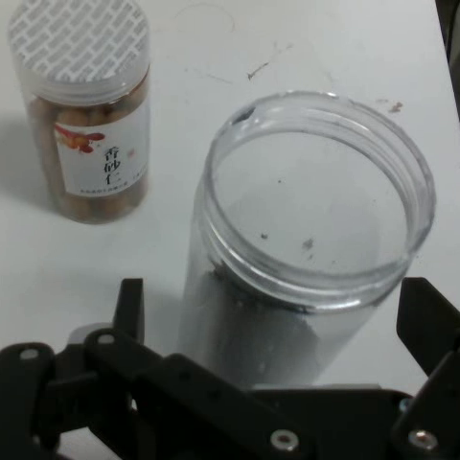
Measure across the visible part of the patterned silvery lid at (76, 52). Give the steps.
Actual size ≈ 5.9 cm
Edge pixels: (12, 52), (149, 52)
Size in pixels = 149 − 12 = 137 px
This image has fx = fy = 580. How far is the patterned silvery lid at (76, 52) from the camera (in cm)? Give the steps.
Depth = focal length × actual size ÷ size in pixels = 580 × 5.9 ÷ 137 = 25.0 cm
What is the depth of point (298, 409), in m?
0.112
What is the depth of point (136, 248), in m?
0.341
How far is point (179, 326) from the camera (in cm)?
31.7
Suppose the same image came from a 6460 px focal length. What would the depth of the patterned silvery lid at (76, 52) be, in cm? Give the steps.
Depth = focal length × actual size ÷ size in pixels = 6460 × 5.9 ÷ 137 = 278.2 cm
